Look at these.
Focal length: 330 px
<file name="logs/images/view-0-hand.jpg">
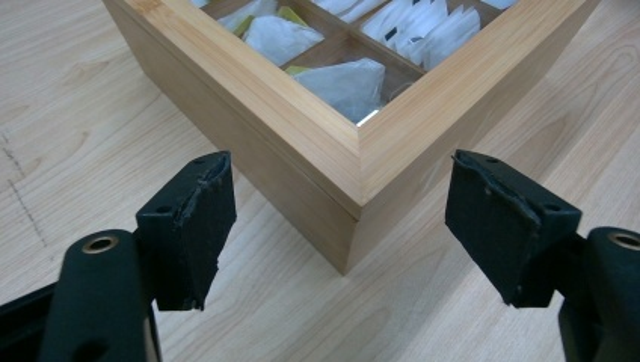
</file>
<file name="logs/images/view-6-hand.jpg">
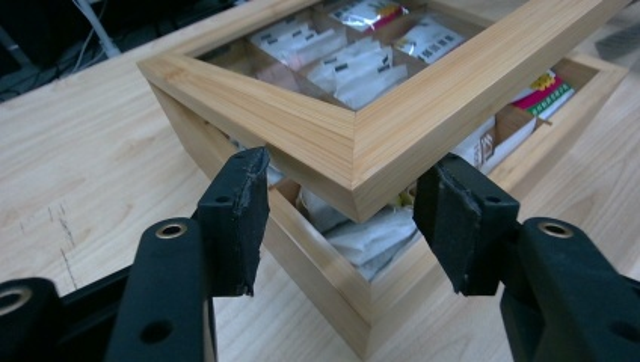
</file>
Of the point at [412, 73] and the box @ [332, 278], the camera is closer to the box @ [332, 278].
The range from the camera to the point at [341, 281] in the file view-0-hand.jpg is 7.1 inches.
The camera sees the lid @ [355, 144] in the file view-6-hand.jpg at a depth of 3.7 inches.
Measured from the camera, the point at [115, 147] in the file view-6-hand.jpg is 11.9 inches away.
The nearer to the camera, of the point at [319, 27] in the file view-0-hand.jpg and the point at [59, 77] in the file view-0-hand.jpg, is the point at [319, 27] in the file view-0-hand.jpg.
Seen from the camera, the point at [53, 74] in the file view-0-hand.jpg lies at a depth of 10.5 inches.
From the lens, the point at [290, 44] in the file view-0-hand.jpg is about 7.1 inches away.
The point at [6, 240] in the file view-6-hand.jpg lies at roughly 9.7 inches from the camera.
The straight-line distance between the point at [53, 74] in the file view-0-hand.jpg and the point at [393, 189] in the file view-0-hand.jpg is 11.7 inches.
